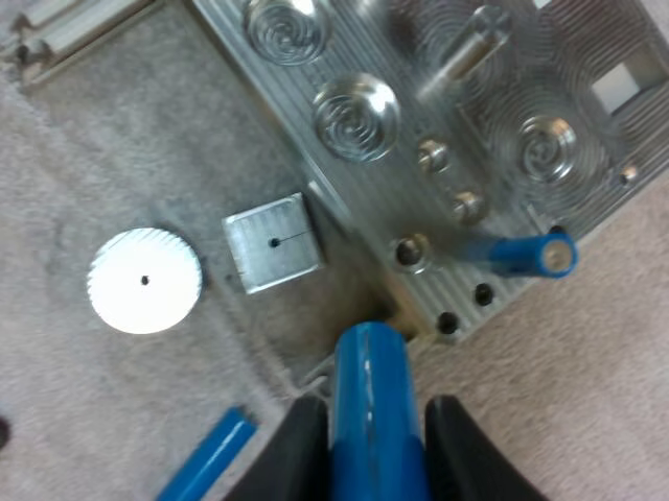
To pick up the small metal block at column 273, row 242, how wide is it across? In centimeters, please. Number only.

4.0

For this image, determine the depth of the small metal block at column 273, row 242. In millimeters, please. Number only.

310

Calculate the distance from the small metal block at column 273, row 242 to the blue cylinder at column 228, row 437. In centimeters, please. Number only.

10.0

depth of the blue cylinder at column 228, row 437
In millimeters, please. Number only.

319

